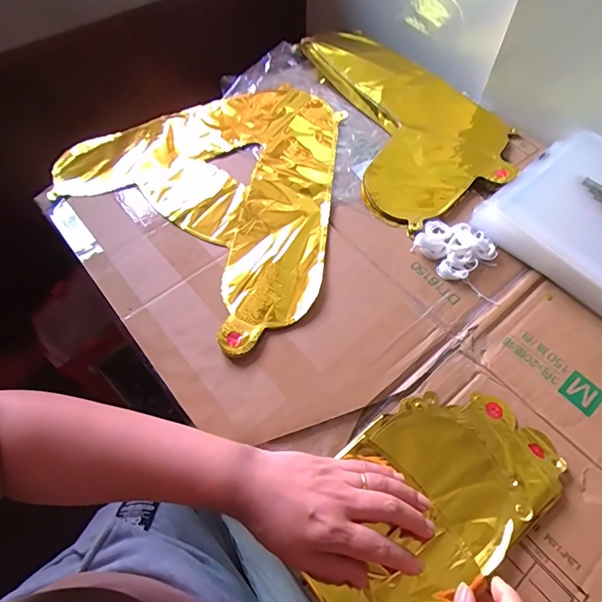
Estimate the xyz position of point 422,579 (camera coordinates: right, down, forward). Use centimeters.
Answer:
(9.4, 21.5, 33.2)

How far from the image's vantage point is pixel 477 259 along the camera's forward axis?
47.1 cm

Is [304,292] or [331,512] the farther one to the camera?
[304,292]

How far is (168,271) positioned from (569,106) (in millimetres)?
564

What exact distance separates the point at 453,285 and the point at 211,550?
1.343ft

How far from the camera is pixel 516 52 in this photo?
1.882 feet

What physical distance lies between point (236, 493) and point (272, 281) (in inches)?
8.75

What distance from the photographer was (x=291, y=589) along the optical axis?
0.512 metres

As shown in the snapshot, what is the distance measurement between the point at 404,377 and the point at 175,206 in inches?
13.36

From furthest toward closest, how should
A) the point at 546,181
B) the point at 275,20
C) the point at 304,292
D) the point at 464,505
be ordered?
1. the point at 275,20
2. the point at 546,181
3. the point at 304,292
4. the point at 464,505

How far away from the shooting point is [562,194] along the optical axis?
505 millimetres

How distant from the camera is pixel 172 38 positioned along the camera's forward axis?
0.793m

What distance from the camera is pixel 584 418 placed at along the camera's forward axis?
393mm

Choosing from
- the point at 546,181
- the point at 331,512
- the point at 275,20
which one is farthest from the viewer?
the point at 275,20

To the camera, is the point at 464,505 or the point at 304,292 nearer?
the point at 464,505

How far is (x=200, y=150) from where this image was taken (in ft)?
1.939

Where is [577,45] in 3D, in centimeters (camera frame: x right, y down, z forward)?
(34.4, -31.7, 53.3)

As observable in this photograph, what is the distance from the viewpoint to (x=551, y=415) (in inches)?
15.52

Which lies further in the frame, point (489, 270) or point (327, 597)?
point (489, 270)

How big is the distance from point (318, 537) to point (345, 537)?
1.9 centimetres

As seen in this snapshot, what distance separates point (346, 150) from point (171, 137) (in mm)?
249

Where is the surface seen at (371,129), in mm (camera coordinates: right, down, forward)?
(99, -242, 608)

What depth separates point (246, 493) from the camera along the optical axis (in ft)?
1.067
